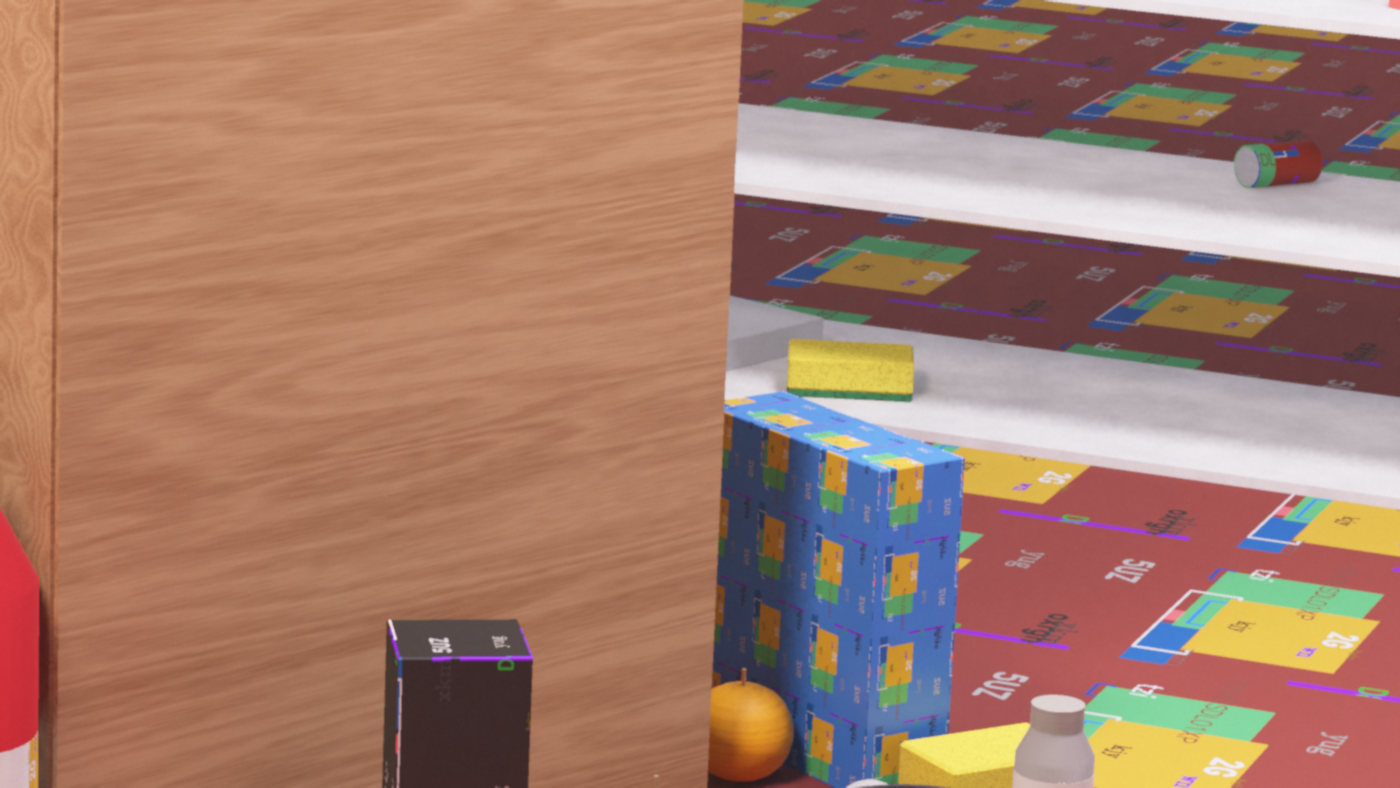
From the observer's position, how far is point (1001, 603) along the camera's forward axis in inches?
122.71

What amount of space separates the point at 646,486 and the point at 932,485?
191 mm

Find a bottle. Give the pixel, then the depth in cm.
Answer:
(1055, 746), 259.4 cm

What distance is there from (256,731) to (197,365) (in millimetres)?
208

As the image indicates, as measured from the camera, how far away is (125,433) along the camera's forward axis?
231.4 centimetres

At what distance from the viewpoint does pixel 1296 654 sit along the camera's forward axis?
303.6 cm

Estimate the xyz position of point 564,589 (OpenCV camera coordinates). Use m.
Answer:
(-0.075, 0.108, 2.569)

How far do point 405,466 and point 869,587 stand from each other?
0.352 meters

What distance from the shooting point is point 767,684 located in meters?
2.784

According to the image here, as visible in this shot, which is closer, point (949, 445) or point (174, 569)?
point (174, 569)

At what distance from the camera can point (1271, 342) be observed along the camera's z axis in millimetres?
3863

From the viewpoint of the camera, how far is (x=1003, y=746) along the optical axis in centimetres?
271.5

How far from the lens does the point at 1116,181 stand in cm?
358.6

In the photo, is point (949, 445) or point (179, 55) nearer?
point (179, 55)

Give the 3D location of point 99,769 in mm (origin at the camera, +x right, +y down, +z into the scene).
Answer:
(-302, 189, 2347)

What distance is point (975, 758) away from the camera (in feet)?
8.833

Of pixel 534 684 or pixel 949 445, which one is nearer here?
pixel 534 684

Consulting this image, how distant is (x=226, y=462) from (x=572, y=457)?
0.252 meters
